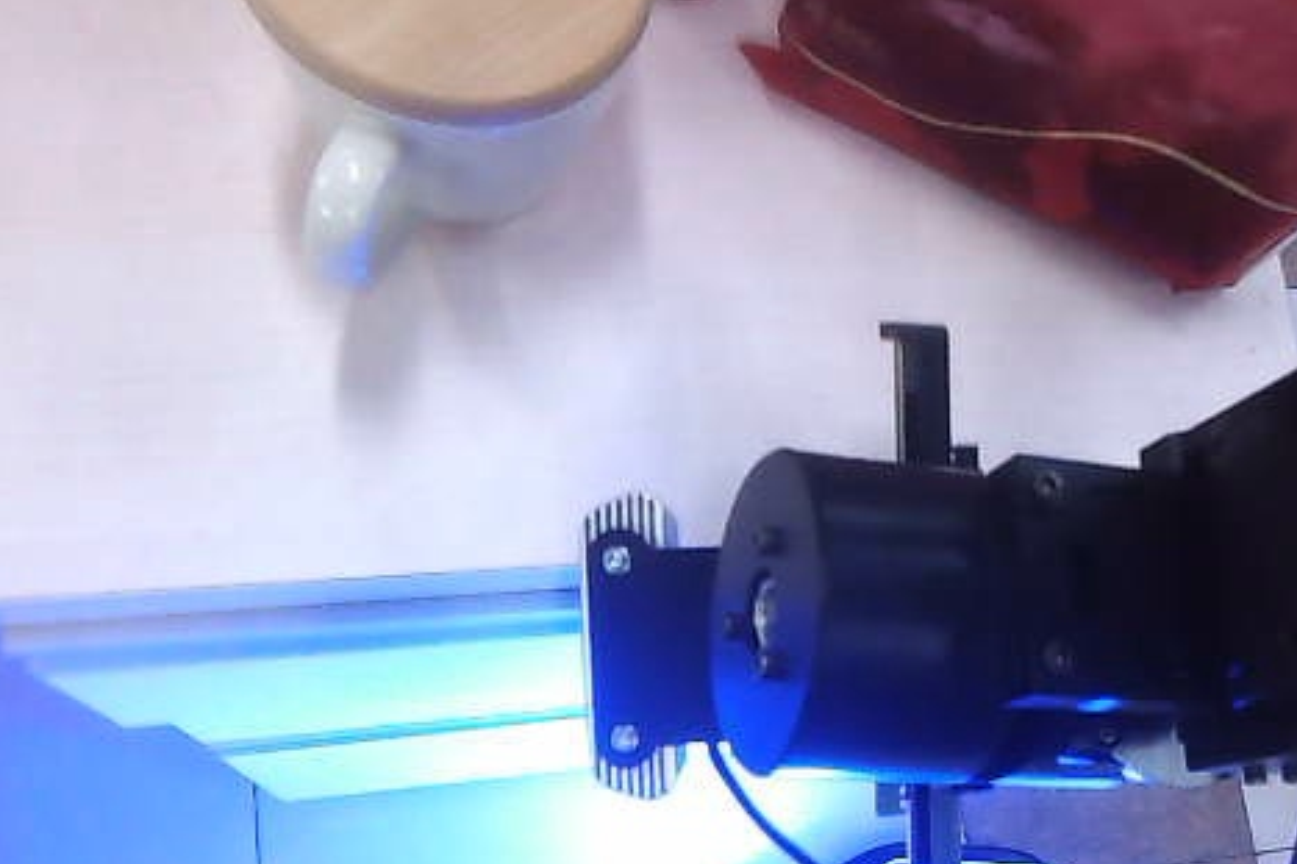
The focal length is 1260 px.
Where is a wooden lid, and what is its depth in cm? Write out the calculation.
Location: (429, 29)
Endpoints: (270, 31), (640, 31)
Apparent size = 640 − 270 = 370 px
Physical size ≈ 8.8 cm
Distance from the camera = focal length × physical size / apparent size = 1260 × 8.8 / 370 = 30.0 cm
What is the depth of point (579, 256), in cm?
39.1
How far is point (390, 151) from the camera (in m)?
0.311
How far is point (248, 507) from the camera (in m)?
0.349
